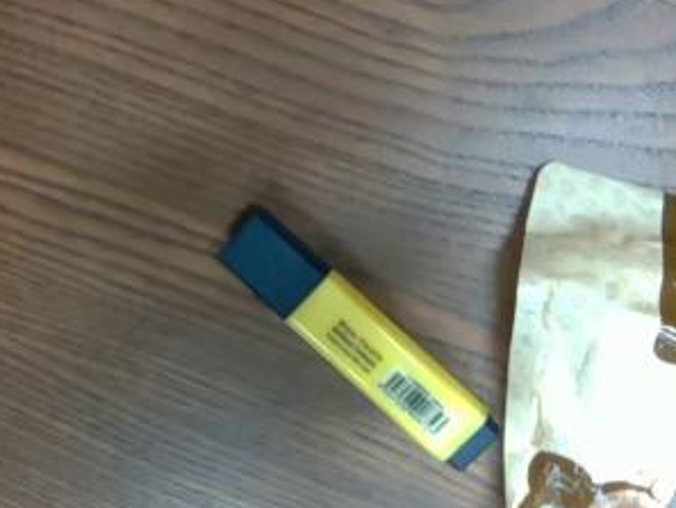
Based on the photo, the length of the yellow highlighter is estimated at 11 centimetres.
